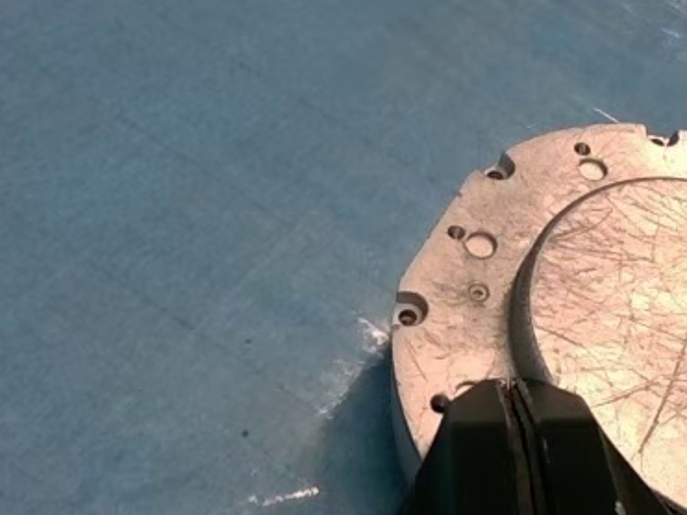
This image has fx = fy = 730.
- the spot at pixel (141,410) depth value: 0.126 metres.
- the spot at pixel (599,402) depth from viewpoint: 0.093 metres.
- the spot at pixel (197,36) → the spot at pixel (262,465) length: 0.112 metres.
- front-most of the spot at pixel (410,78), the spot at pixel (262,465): The spot at pixel (262,465).
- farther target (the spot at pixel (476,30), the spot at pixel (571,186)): The spot at pixel (476,30).
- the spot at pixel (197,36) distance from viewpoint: 0.188 metres.
